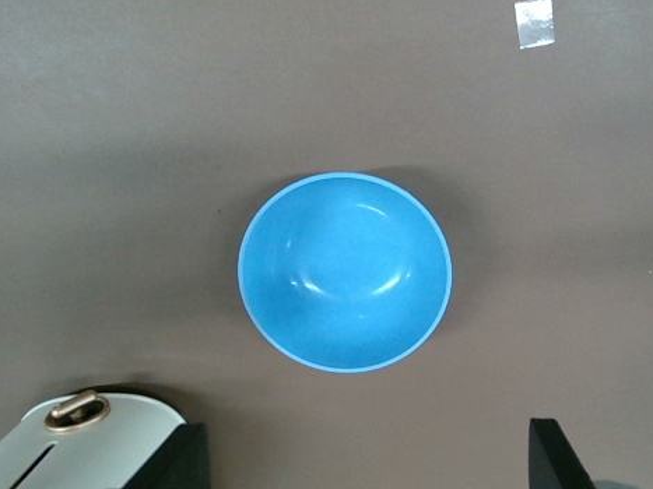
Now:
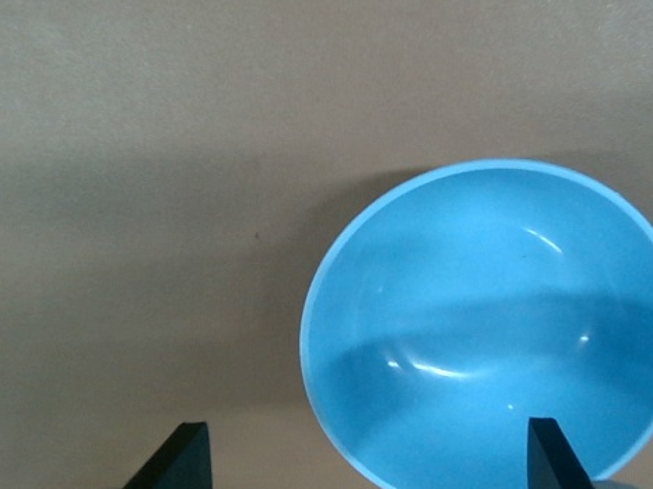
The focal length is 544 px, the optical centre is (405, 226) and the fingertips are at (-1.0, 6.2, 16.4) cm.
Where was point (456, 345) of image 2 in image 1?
[333, 277]
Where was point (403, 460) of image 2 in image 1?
[299, 340]
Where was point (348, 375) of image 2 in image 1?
[269, 292]
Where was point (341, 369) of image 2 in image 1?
[265, 289]
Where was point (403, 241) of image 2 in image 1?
[299, 214]
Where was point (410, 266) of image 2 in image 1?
[306, 228]
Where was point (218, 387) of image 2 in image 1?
[192, 304]
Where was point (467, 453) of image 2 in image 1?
[339, 339]
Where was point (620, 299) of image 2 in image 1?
[422, 255]
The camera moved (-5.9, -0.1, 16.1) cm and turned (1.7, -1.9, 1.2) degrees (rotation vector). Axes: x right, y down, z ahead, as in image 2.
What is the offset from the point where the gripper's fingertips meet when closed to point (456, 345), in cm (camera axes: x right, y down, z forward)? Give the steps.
Same point in image 1: (333, 277)
Lens distortion: small
Without the rotation = (333, 277) rotated by (-1.7, 1.9, -1.2) degrees = (352, 294)
Parallax in x = 352 − 456 = -104 px
Pixels from centre = 352 − 405 = -53 px
Depth = (focal length × move right − pixels from centre × move ahead) / parallax = (544 × (-5.9) − (-53) × 16.1) / (-104) = (-3209.6 − (-853.3)) / (-104) = -2356.3 / (-104) = 22.7 cm
Right of the camera = (x − centre x) × depth / focal length = (456 − 405) × 22.7 / 544 = 2.1 cm
Down from the camera = (y − centre y) × depth / focal length = (345 − 226) × 22.7 / 544 = 5.0 cm
Offset = (right, down, depth) − fingertips = (2.1, 5.0, 22.7) − (-1.0, 6.2, 16.4) = (3.1, -1.2, 6.3) cm
If I closed now, would that point be between the fingertips? no
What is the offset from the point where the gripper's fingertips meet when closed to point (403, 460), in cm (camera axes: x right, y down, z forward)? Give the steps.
Same point in image 1: (299, 340)
Lens distortion: small
Without the rotation = (299, 340) rotated by (-1.7, 1.9, -1.2) degrees = (320, 358)
Parallax in y = 358 − 460 = -102 px
Pixels from centre = 358 − 226 = 132 px
Depth = (focal length × move down − pixels from centre × move ahead) / parallax = (544 × (-0.1) − 132 × 16.1) / (-102) = (-54.4 − 2125.2) / (-102) = -2179.6 / (-102) = 21.4 cm
Right of the camera = (x − centre x) × depth / focal length = (403 − 405) × 21.4 / 544 = -0.1 cm
Down from the camera = (y − centre y) × depth / focal length = (460 − 226) × 21.4 / 544 = 9.2 cm
Offset = (right, down, depth) − fingertips = (-0.1, 9.2, 21.4) − (-1.0, 6.2, 16.4) = (0.9, 3.0, 5.0) cm
If I closed now, would that point be between the fingertips? no
